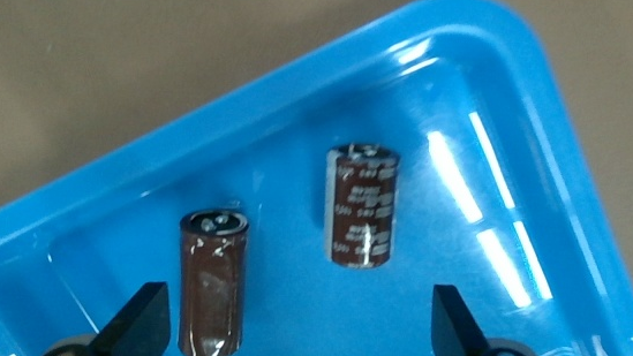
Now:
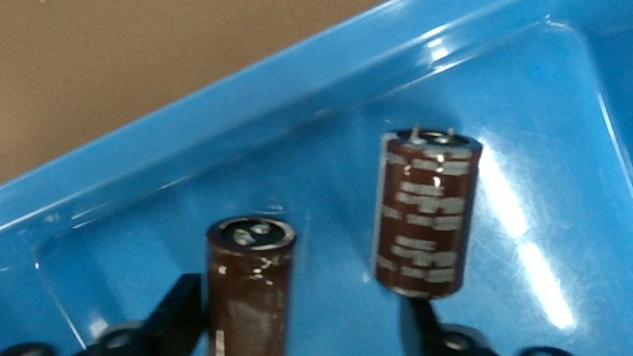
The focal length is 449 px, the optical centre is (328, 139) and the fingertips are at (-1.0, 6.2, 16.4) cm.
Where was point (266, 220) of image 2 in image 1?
[227, 212]
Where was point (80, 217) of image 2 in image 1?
[84, 217]
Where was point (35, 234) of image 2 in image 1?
[46, 234]
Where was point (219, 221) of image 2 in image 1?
[190, 214]
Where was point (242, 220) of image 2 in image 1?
[208, 212]
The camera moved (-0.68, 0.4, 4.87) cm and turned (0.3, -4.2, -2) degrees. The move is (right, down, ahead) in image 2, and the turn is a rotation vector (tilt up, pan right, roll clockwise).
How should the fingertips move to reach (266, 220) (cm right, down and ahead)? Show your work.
Match in image 1: (227, 212)
Lens distortion: small, but the shift is too small to rely on once the turn is undone
Estimated depth ≈ 15.0 cm
Right of the camera = (x - centre x) × depth / focal length = (266 - 328) × 15.0 / 449 = -2.1 cm
Down from the camera = (y - centre y) × depth / focal length = (220 - 139) × 15.0 / 449 = 2.7 cm
Offset = (right, down, depth) - fingertips = (-2.1, 2.7, 15.0) - (-1.0, 6.2, 16.4) = (-1.1, -3.5, -1.4) cm
If I closed now, would that point be between the fingertips? no
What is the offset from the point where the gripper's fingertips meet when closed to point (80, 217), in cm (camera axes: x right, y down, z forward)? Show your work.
Match in image 1: (84, 217)
Lens distortion: small
Corrected for the turn = (84, 217) rotated by (-0.3, 4.2, 2) degrees = (122, 209)
Disparity in x = 122 - 80 = 42 px
Pixels from centre = 122 - 328 = -206 px
Depth = (focal length × move right - pixels from centre × move ahead) / disparity = (449 × (-0.68) - (-206) × 4.87) / 42 = (-305.32 - (-1003.22)) / 42 = 697.9 / 42 = 16.6 cm
Right of the camera = (x - centre x) × depth / focal length = (80 - 328) × 16.6 / 449 = -9.2 cm
Down from the camera = (y - centre y) × depth / focal length = (217 - 139) × 16.6 / 449 = 2.9 cm
Offset = (right, down, depth) - fingertips = (-9.2, 2.9, 16.6) - (-1.0, 6.2, 16.4) = (-8.2, -3.3, 0.2) cm
If I closed now, would that point be between the fingertips? no
